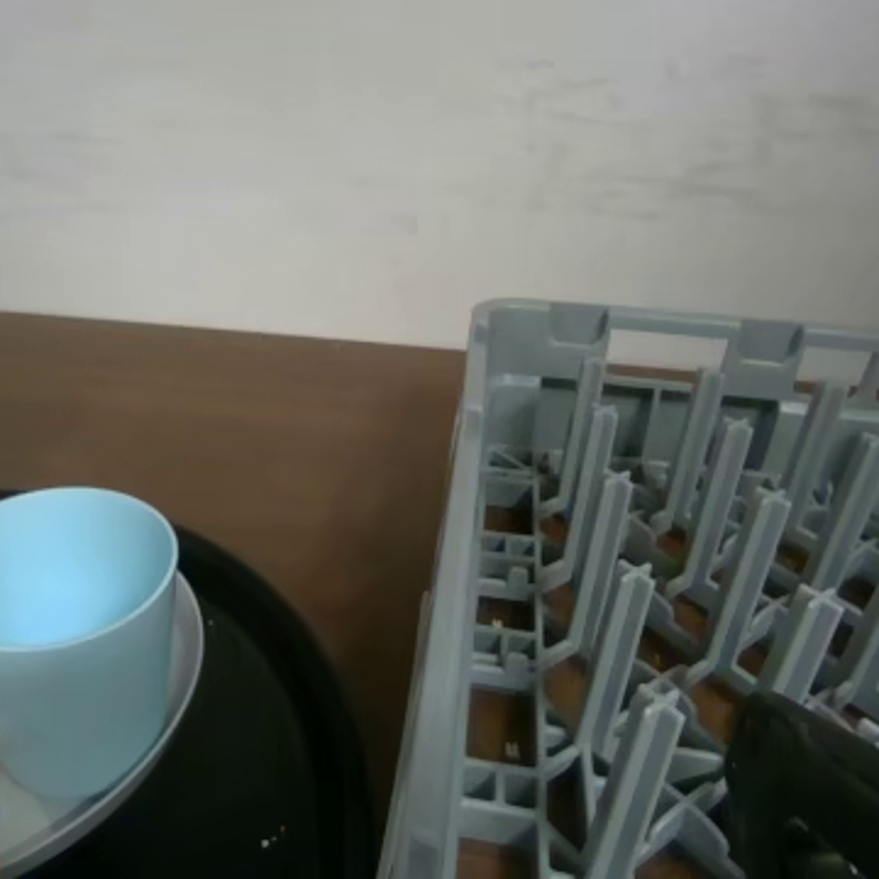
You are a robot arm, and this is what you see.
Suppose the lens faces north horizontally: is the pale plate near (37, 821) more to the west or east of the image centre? west
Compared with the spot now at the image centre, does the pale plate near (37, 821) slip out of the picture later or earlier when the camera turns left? later
